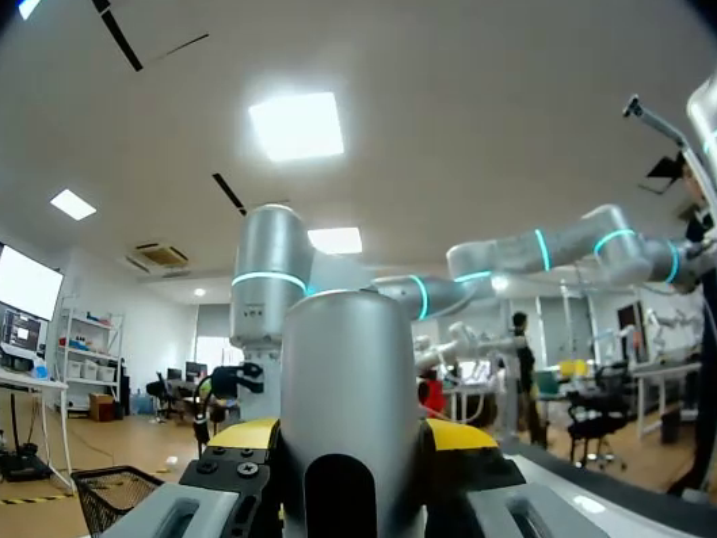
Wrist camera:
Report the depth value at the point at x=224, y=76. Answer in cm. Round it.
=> Maybe 141 centimetres.
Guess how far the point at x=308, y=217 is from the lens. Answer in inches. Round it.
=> The camera is 121 inches from the point at x=308, y=217.
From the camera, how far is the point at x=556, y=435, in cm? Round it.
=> The point at x=556, y=435 sits about 229 centimetres away.
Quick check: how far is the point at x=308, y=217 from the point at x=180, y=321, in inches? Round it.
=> 164 inches or so.
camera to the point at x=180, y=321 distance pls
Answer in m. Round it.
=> The camera is 5.17 metres from the point at x=180, y=321.
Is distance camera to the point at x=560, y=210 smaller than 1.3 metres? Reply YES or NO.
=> NO
